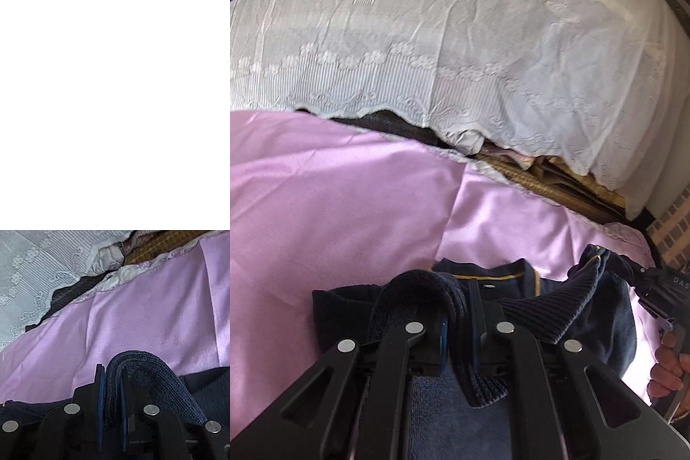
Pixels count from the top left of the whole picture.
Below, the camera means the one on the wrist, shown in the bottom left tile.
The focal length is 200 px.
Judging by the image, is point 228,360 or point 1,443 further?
point 228,360

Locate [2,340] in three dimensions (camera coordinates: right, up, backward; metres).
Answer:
(-0.497, 0.004, -0.786)

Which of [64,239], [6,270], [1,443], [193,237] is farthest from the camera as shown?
[6,270]

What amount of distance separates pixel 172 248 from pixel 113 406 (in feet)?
1.237

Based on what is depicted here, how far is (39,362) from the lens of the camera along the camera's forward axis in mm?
475

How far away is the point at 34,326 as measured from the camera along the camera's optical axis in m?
0.714

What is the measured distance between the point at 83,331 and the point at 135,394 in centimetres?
31.5

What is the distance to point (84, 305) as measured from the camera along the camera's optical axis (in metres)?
0.441

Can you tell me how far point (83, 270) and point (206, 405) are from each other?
1.517 ft

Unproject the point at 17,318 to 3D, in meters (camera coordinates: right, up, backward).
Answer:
(-0.372, 0.094, -0.688)

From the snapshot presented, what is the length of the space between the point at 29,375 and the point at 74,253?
335mm

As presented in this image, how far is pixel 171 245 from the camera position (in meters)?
0.378

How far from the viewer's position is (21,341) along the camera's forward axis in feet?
1.982

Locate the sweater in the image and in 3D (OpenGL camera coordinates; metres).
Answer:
(220, 391), at (0.098, -0.046, -0.164)

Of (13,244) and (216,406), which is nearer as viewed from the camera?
(216,406)

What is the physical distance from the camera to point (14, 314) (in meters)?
0.675

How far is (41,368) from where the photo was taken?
454 mm

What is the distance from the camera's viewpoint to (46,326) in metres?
0.523
